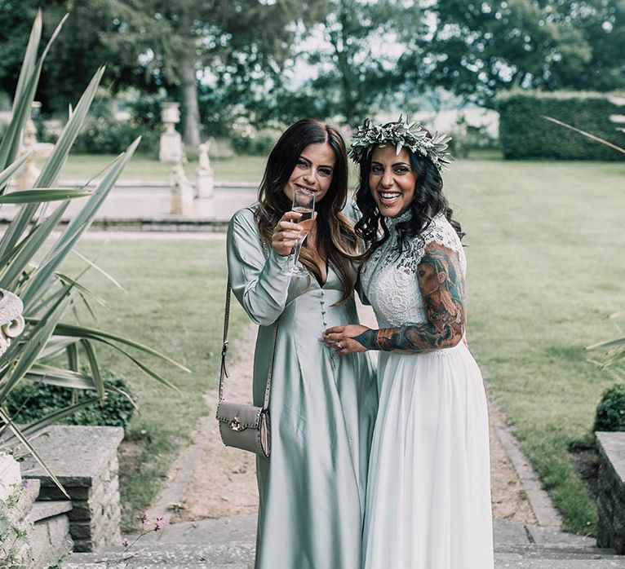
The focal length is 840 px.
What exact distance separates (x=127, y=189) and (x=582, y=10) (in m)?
20.6

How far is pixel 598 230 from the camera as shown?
41.1 feet

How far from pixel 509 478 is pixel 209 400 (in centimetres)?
208

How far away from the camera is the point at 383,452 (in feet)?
8.07

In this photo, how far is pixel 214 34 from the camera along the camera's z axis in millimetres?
28016

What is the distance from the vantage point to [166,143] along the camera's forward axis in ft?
77.5

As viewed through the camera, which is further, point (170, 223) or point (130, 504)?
point (170, 223)

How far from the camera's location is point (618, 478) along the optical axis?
3.27m

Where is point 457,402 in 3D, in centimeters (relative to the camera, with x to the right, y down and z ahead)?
(42, 35, 246)

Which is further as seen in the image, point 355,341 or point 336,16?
point 336,16

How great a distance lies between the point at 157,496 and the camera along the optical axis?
430 cm

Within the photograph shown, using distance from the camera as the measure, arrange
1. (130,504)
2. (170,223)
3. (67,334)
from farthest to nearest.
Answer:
(170,223) > (130,504) > (67,334)

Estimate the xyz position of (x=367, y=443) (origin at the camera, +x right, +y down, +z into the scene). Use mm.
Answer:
(169, 487, 2572)

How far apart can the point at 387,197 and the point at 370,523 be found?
0.95m

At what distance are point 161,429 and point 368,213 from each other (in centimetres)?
292

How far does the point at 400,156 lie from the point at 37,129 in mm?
26560

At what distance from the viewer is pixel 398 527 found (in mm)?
2420

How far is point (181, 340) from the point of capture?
6836mm

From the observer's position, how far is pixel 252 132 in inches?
1099

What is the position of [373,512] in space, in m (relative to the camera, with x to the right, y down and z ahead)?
(0.18, 0.67, 2.46)

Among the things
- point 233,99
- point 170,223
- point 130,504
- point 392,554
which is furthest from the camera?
point 233,99

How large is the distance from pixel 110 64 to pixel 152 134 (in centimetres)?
426

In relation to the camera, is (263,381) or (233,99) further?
(233,99)
